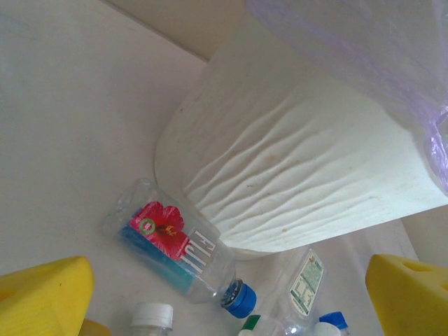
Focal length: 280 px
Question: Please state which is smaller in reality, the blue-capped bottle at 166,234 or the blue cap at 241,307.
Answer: blue cap

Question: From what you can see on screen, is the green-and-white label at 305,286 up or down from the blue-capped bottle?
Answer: down

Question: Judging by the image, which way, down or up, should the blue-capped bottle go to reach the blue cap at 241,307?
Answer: down

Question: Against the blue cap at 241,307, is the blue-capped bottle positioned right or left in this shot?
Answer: left

